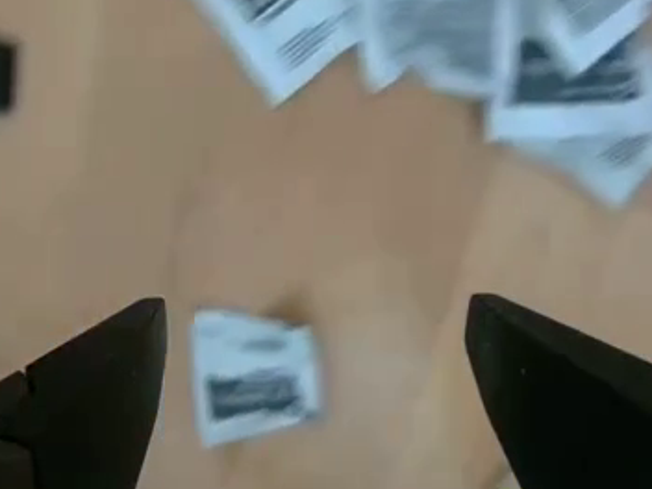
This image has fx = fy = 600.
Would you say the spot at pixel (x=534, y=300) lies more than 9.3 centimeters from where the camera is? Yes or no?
yes
